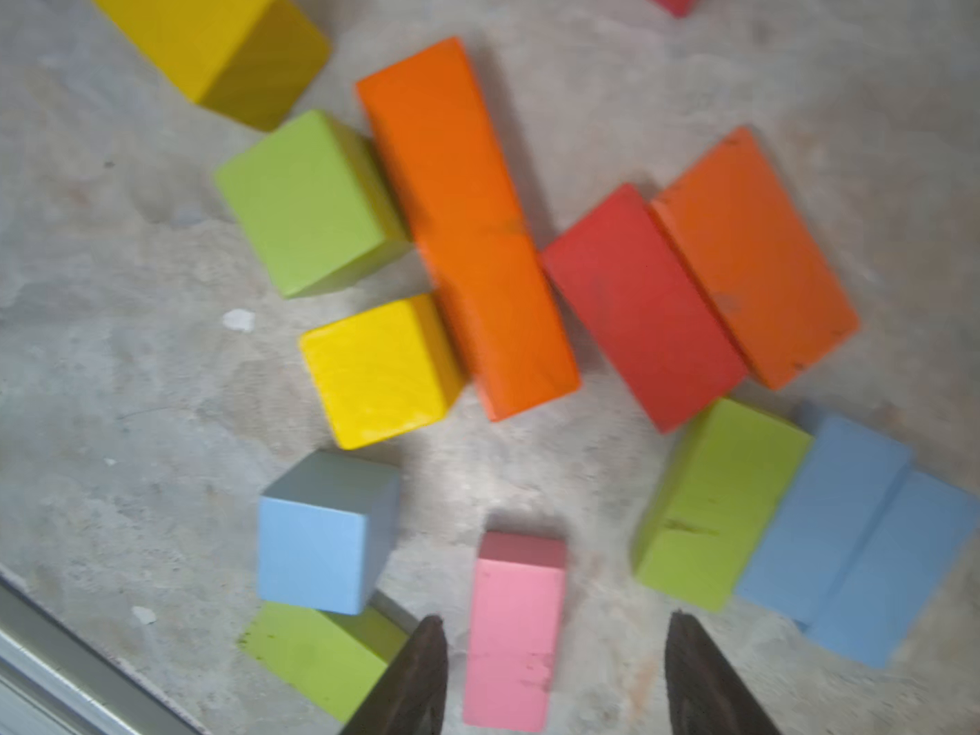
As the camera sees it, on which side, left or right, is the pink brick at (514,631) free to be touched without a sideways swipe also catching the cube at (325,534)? right
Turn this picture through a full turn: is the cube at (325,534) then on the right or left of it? left
